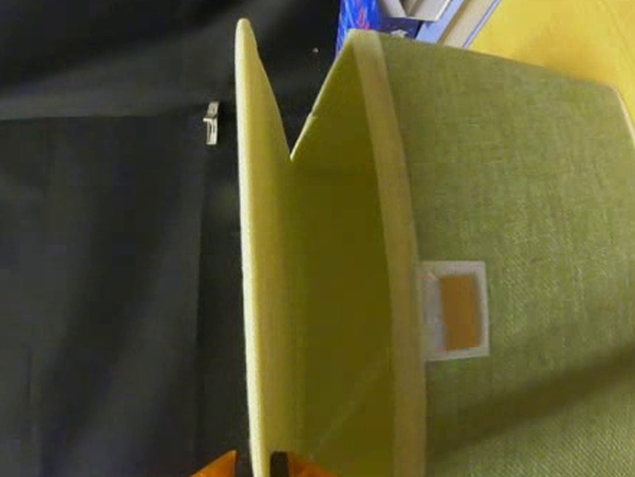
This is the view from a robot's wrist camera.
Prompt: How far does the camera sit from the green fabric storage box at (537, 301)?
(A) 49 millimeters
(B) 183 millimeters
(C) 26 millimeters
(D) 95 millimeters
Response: (B) 183 millimeters

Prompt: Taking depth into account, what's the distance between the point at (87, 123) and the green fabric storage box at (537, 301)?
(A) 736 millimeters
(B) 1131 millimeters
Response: (B) 1131 millimeters

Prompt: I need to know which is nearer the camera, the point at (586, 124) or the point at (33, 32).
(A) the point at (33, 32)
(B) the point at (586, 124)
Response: (B) the point at (586, 124)

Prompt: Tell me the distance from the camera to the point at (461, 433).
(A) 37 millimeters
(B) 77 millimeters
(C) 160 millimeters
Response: (C) 160 millimeters

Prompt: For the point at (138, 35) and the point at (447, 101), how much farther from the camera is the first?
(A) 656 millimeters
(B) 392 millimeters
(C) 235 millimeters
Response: (A) 656 millimeters

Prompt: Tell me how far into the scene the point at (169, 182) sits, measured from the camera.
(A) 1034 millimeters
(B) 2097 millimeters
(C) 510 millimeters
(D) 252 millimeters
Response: (A) 1034 millimeters

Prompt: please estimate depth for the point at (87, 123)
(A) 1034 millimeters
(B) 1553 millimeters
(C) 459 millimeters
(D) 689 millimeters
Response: (A) 1034 millimeters

